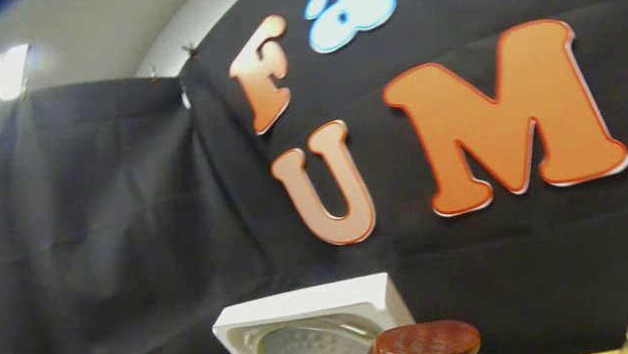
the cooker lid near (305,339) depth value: 11 inches
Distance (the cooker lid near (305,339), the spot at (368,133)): 19 inches
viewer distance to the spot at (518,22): 16 inches
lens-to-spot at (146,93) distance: 39 inches
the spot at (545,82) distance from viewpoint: 16 inches
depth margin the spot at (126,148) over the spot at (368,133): 9 inches
